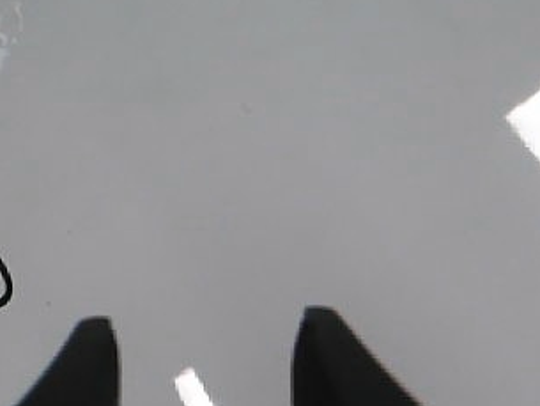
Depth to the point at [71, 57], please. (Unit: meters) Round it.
0.38 m
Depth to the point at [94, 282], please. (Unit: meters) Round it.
0.36 m
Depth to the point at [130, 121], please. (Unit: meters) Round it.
0.38 m
